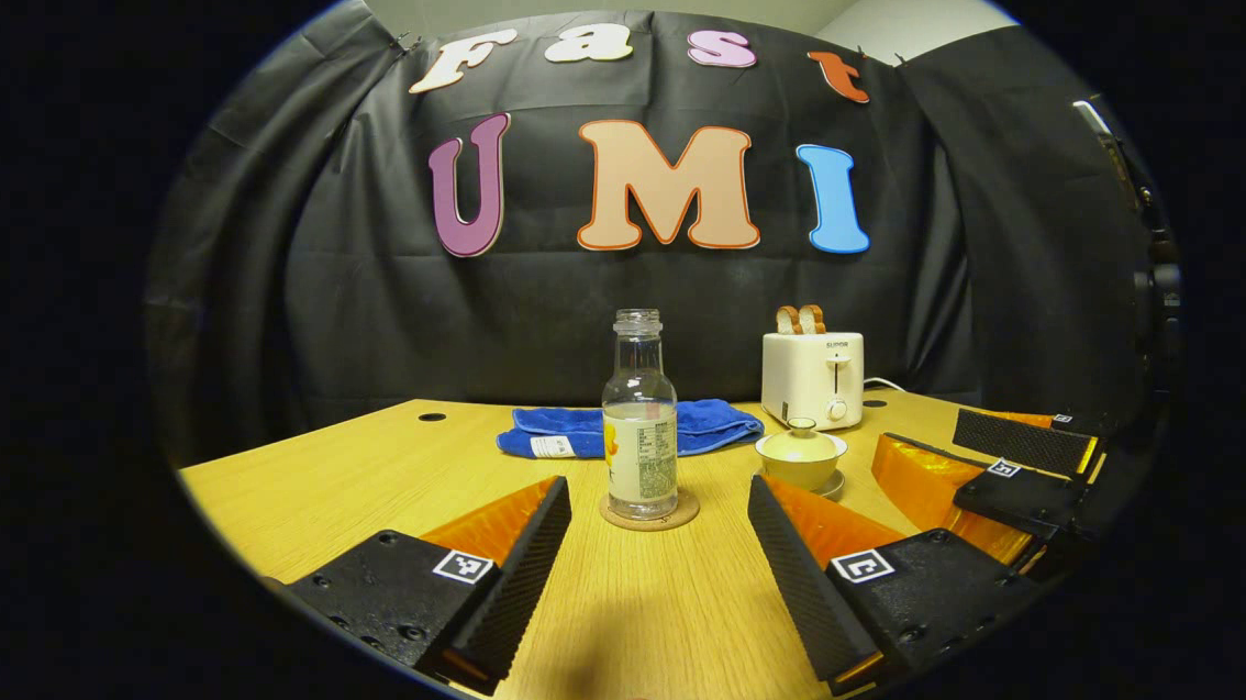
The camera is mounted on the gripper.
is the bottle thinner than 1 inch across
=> No
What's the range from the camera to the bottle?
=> Estimated at 10.1 inches.
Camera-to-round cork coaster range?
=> About 11.1 inches.
